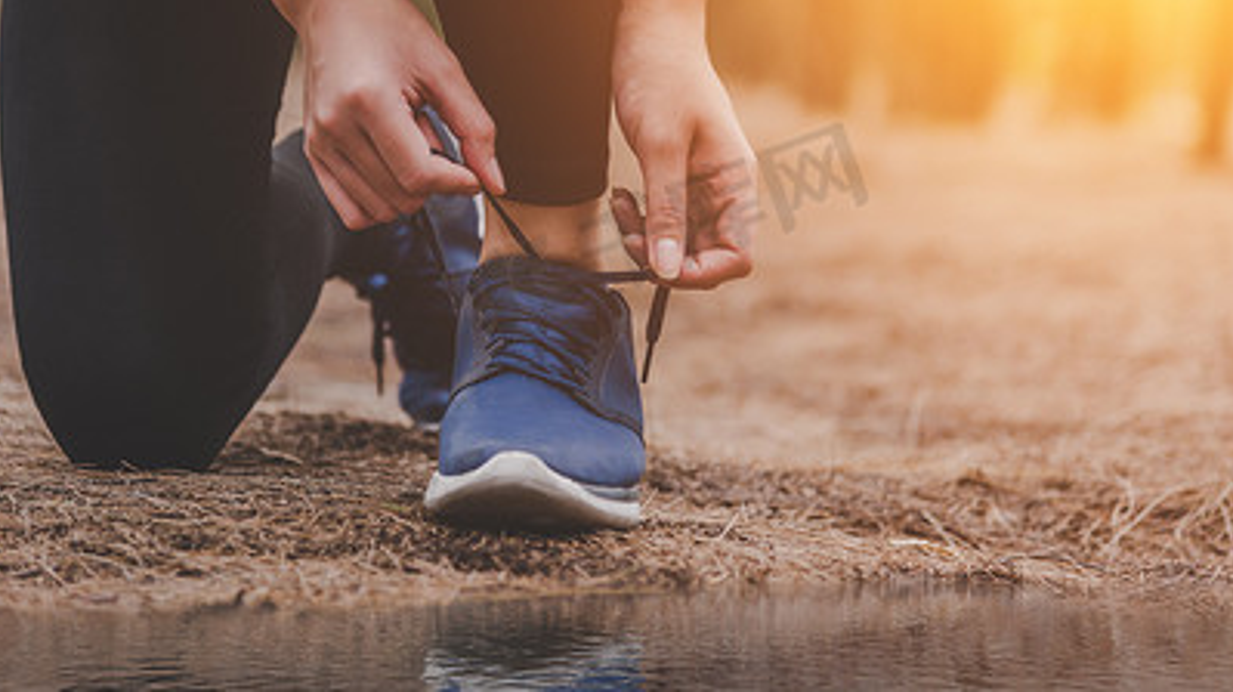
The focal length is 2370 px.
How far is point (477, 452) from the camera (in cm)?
108.2
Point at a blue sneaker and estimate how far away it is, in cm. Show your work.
Location: (542, 403)
Edge pixels: (533, 529), (551, 264)
Size in the image = sqrt((551 - 533)**2 + (529 - 264)**2) = 266 px
Real size ~ 12.8 cm
Depth = focal length * real size / size in the image = 2370 * 12.8 / 266 = 114.0 cm
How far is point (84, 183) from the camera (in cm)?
127.1
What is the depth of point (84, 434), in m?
1.292
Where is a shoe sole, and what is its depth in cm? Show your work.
Location: (526, 498)
Edge pixels: (427, 489), (638, 508)
Size in the image = sqrt((638 - 427)**2 + (508 - 489)**2) = 212 px
Real size ~ 9.6 cm
Depth = focal length * real size / size in the image = 2370 * 9.6 / 212 = 107.3 cm
